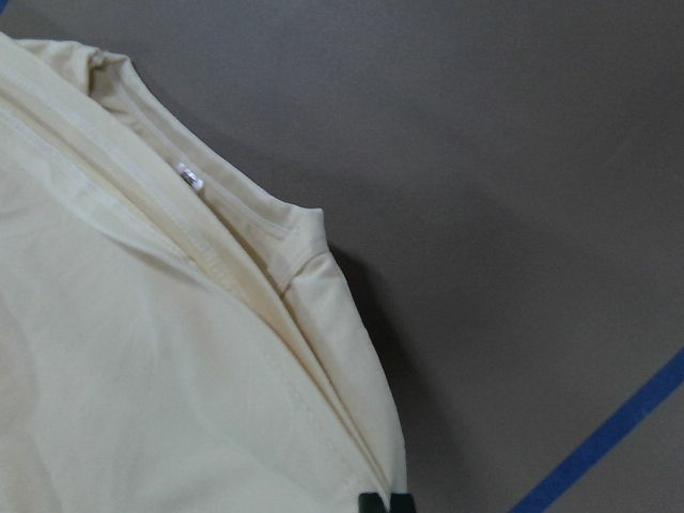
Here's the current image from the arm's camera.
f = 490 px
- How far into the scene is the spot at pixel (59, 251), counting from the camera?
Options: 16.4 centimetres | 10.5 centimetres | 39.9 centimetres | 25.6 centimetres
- 25.6 centimetres
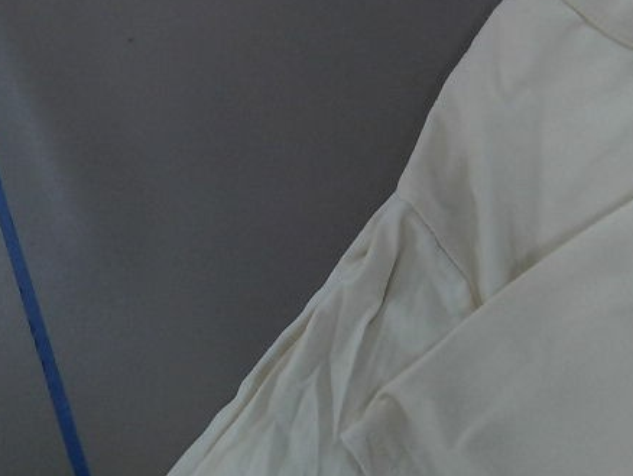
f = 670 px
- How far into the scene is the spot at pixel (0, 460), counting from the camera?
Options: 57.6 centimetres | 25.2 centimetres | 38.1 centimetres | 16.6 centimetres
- 38.1 centimetres
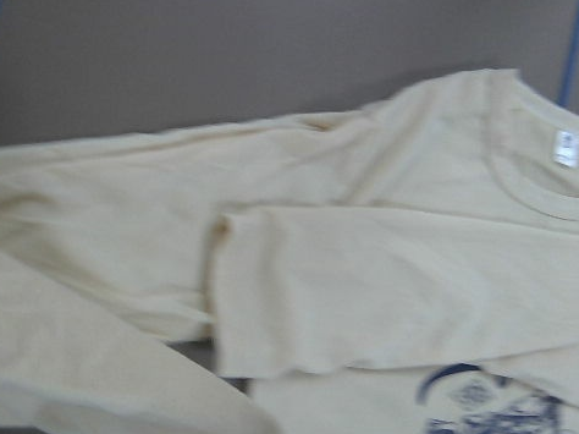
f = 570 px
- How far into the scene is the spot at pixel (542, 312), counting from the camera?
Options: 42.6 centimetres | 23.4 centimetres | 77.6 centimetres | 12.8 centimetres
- 42.6 centimetres
